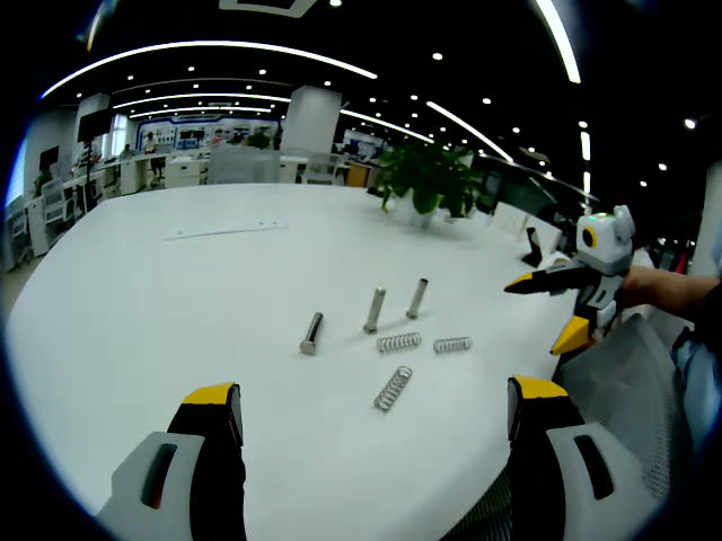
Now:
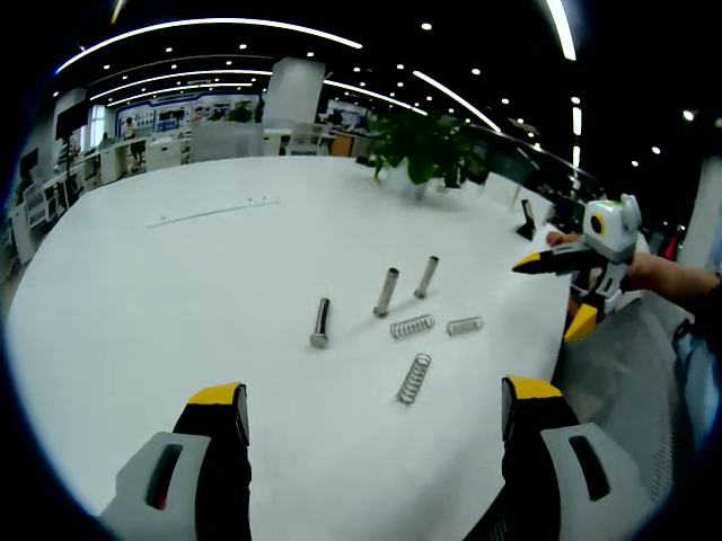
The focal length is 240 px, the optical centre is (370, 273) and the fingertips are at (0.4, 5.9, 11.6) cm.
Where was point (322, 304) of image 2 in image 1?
[316, 317]
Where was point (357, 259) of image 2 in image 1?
[354, 281]
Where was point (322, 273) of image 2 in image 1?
[319, 293]
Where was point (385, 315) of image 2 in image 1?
[374, 331]
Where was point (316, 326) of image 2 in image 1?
[307, 335]
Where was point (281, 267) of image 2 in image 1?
[282, 285]
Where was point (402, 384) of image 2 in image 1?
[380, 392]
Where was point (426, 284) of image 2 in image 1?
[417, 305]
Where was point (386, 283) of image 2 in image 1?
[374, 300]
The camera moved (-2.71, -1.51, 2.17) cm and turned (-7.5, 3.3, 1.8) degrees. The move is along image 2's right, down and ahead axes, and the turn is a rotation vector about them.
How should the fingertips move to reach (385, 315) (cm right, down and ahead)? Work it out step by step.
Same point in image 1: (374, 331)
Lens distortion: small
Without the rotation = (374, 331) rotated by (7.5, -3.3, -1.8) degrees = (362, 299)
Disparity in x = 362 − 385 = -23 px
Pixels from centre = 362 − 370 = -8 px
Depth = (focal length × move right − pixels from centre × move ahead) ÷ disparity = (240 × (-2.71) − (-8) × 2.17) ÷ (-23) = (-650.4 − (-17.36)) ÷ (-23) = -633.04 ÷ (-23) = 27.5 cm
Right of the camera = (x − centre x) × depth ÷ focal length = (385 − 370) × 27.5 ÷ 240 = 1.7 cm
Down from the camera = (y − centre y) × depth ÷ focal length = (315 − 273) × 27.5 ÷ 240 = 4.8 cm
Offset = (right, down, depth) − fingertips = (1.7, 4.8, 27.5) − (0.4, 5.9, 11.6) = (1.3, -1.1, 15.9) cm
Would the fingertips close on that exact spot? no
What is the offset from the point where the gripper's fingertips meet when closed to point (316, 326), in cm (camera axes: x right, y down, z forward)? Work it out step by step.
Same point in image 1: (307, 335)
Lens distortion: too large to triangulate
Estimated depth ≈ 21.8 cm
Right of the camera ≈ -5.1 cm
Down from the camera ≈ 4.9 cm
Offset = (right, down, depth) − fingertips = (-5.1, 4.9, 21.8) − (0.4, 5.9, 11.6) = (-5.5, -1.0, 10.2) cm
Would the fingertips close on that exact spot? no
